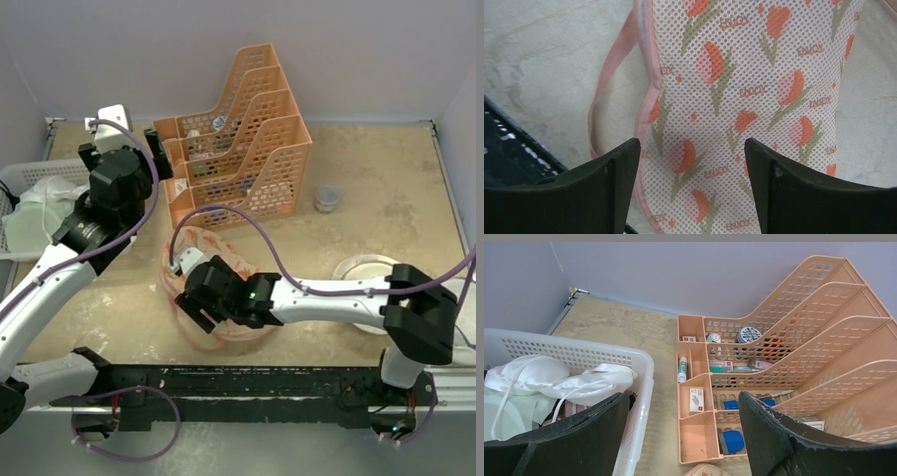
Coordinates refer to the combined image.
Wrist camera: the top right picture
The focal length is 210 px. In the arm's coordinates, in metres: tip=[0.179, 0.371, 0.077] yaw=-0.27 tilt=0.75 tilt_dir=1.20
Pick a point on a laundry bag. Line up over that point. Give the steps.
Laundry bag: at (737, 98)
Where the gripper would land: (690, 136)
Offset right in the picture ≈ 0.037 m
Offset up in the picture ≈ 0.030 m
Picture right, in the arm's axes = (cos(yaw), sin(yaw)) = (cos(-0.27), sin(-0.27)) = (0.964, -0.267)
Picture up, in the arm's axes = (-sin(yaw), cos(yaw)) = (0.267, 0.964)
Move = offset right · picture right + offset up · picture up = 0.037 · (0.964, -0.267) + 0.030 · (0.267, 0.964) = (0.044, 0.019) m
Goal = tip + move = (0.179, 0.371) + (0.044, 0.019) = (0.223, 0.390) m
Length of the move = √(0.044² + 0.019²) = 0.048 m
Already lined up (within 0.02 m)? 0.048 ≥ 0.02, so no
